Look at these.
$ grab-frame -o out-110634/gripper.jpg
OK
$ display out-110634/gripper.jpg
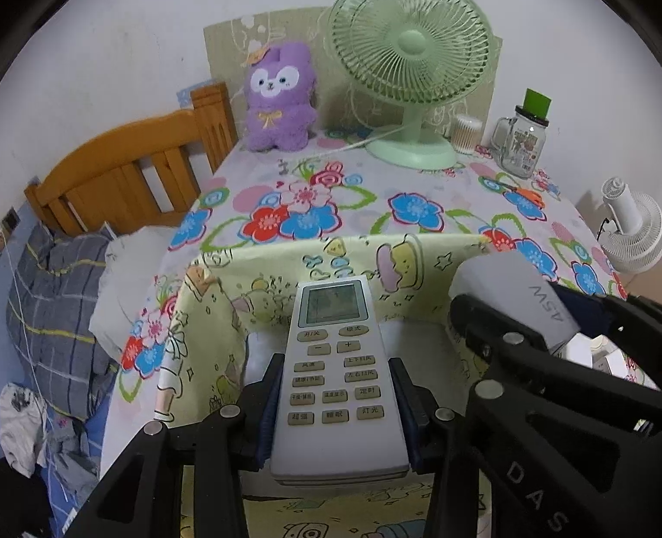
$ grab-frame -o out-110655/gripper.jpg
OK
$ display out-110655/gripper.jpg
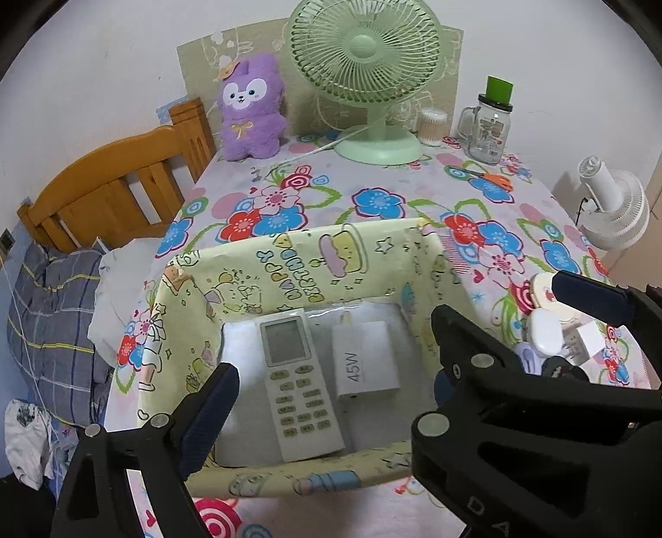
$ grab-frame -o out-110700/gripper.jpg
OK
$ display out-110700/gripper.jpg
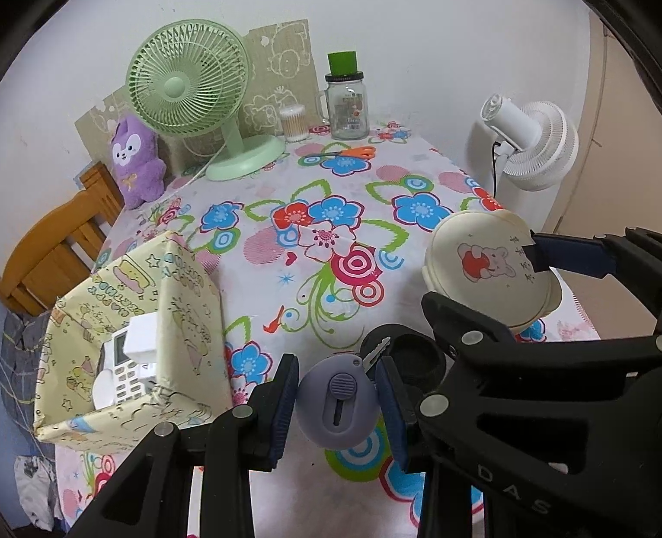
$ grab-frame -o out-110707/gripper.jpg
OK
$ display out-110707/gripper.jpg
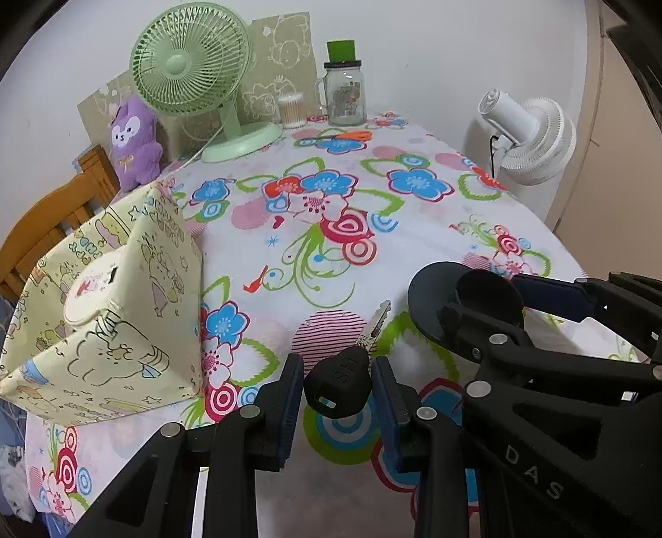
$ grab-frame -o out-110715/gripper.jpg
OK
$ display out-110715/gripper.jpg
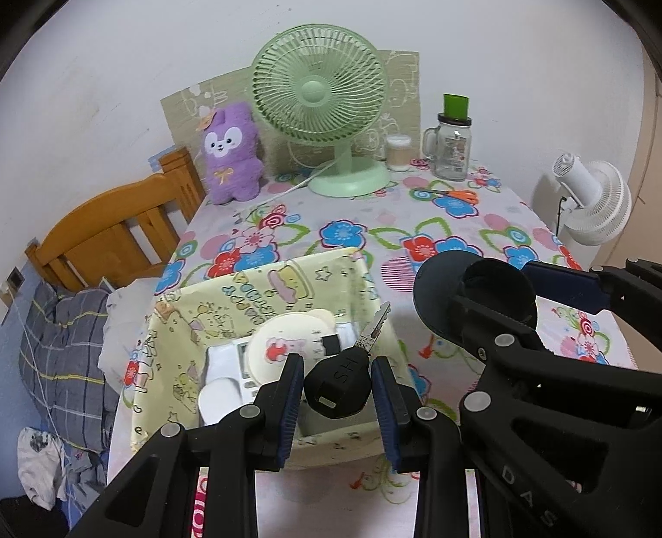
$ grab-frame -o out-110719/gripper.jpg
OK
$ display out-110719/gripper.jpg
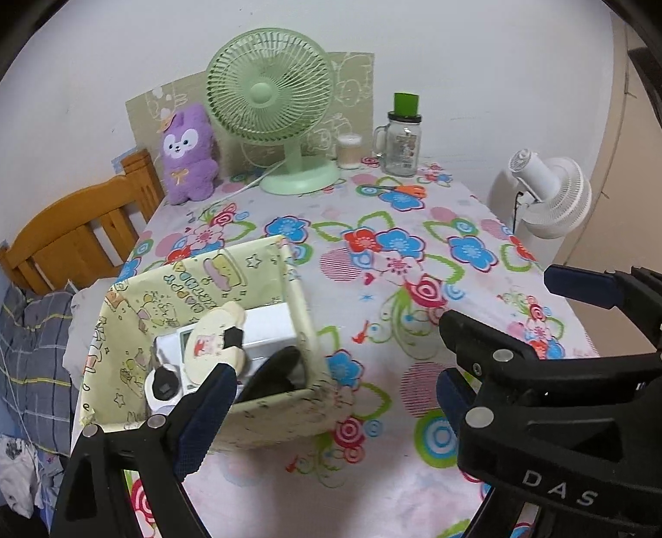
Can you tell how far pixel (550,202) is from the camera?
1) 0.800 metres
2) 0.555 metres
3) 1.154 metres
2
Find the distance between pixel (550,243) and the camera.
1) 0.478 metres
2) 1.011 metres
2
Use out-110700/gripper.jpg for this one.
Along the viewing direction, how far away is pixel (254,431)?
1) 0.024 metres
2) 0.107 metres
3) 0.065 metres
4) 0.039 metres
3
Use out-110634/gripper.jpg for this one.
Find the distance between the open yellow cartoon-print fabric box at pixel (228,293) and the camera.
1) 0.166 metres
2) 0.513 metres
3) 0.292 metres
1
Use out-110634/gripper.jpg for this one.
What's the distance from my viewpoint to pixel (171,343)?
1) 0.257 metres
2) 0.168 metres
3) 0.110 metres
3
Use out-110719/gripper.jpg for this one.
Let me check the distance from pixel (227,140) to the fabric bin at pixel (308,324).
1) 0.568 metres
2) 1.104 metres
1
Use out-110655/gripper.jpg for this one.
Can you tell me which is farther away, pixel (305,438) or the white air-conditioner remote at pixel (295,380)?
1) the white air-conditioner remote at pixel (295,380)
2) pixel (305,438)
1
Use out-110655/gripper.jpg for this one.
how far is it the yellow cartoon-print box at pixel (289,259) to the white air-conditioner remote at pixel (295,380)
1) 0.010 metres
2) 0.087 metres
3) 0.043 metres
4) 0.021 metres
2
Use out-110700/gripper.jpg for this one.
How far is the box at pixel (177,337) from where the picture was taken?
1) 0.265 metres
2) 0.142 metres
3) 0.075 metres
2
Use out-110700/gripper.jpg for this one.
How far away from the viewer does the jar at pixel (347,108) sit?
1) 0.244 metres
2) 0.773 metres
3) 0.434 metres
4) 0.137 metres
3
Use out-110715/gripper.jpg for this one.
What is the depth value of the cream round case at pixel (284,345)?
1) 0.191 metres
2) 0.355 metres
1
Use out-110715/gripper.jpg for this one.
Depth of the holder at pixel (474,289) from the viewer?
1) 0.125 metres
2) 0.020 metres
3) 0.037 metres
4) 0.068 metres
1
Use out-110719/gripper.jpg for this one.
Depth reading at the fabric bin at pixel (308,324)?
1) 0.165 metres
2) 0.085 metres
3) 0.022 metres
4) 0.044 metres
1
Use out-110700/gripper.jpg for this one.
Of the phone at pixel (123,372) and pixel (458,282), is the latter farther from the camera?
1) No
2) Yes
1
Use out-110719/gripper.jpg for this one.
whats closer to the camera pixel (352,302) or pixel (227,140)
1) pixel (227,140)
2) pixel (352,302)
2
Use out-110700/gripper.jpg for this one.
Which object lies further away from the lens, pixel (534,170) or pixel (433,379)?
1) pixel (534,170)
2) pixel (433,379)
1
